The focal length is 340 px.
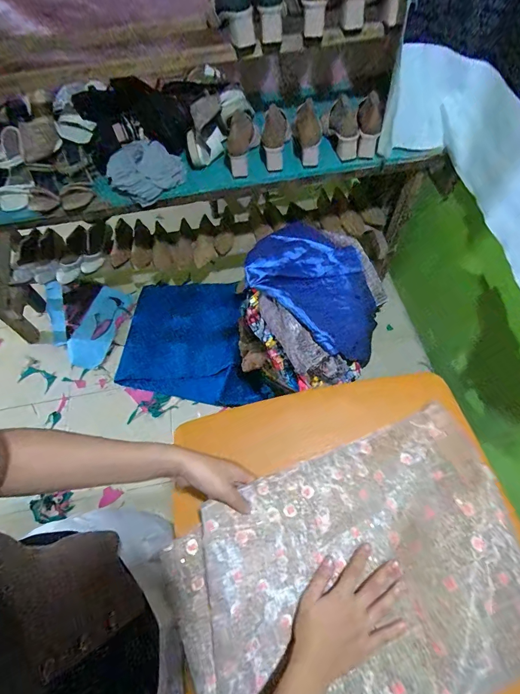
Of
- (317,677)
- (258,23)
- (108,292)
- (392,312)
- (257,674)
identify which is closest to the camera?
(317,677)

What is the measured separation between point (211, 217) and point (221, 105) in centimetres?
55.1

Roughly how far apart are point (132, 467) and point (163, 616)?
19.2 centimetres

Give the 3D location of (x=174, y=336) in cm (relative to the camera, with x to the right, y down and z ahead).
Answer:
(-36.2, -4.1, 147.6)

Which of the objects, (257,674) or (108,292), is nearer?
(257,674)

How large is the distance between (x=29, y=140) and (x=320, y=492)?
111.5cm

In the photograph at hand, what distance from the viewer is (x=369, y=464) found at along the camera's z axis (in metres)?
0.482

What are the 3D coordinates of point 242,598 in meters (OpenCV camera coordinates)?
(-0.021, 0.308, 0.405)

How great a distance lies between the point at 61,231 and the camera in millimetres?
1344

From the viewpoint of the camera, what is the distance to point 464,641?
1.139 ft

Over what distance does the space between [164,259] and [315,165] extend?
73.8 centimetres

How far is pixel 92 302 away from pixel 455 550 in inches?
60.64

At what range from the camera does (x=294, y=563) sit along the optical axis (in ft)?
1.394

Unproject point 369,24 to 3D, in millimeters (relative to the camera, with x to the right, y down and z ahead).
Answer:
(256, -748, 832)

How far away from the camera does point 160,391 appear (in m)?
1.347

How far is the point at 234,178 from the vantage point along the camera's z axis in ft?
3.249

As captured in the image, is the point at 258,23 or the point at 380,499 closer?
the point at 380,499

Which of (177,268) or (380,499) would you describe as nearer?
(380,499)

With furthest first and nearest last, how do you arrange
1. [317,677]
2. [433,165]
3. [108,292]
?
1. [108,292]
2. [433,165]
3. [317,677]

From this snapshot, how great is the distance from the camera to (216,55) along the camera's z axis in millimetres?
857

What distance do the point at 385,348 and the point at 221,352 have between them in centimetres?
66.1

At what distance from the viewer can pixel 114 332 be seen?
58.29 inches

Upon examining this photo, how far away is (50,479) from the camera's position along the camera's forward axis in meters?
0.373
